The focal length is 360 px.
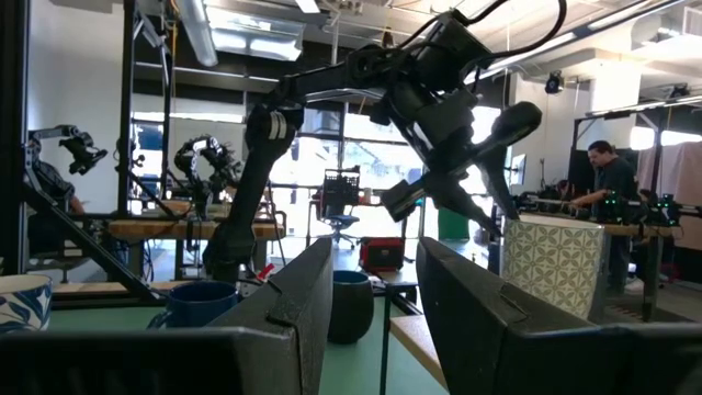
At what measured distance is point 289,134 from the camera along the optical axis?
2.049 feet

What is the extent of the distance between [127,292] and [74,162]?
1456 millimetres

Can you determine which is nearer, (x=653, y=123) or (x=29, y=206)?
(x=29, y=206)

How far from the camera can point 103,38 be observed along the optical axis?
2.959 meters

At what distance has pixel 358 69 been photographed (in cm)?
44.9

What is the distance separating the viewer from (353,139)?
437.3 centimetres

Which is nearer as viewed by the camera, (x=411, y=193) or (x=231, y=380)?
(x=231, y=380)

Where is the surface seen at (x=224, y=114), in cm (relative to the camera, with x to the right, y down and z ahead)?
(-149.9, -99.4, 420.6)

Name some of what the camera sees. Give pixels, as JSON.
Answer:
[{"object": "person", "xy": [603, 165]}]

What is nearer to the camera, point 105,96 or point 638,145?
point 105,96

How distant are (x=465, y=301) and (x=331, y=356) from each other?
502 mm

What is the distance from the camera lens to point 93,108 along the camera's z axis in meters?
2.924

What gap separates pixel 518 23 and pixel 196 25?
322.1 cm

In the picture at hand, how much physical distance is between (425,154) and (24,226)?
0.654 meters

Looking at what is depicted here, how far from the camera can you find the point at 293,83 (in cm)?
56.9

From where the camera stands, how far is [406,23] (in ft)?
12.165

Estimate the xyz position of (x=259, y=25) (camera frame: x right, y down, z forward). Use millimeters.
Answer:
(-978, -1846, 3785)

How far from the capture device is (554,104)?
4.342m
